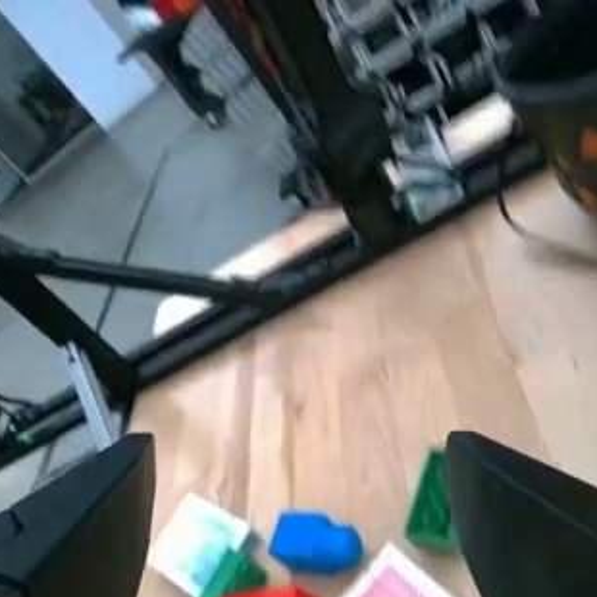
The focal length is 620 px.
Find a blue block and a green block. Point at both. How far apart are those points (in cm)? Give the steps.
Blue block: pixel (314, 545), depth ≈ 40.8 cm
Green block: pixel (430, 520), depth ≈ 37.6 cm
Difference across the image ≈ 7.1 cm
Depth difference = 40.8 − 37.6 = 3.2 cm
Total distance = √(difference across the image² + depth difference²) = √(7.1² + 3.2²) = 7.8 cm
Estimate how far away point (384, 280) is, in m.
0.607
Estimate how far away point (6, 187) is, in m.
5.757
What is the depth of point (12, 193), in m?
5.821
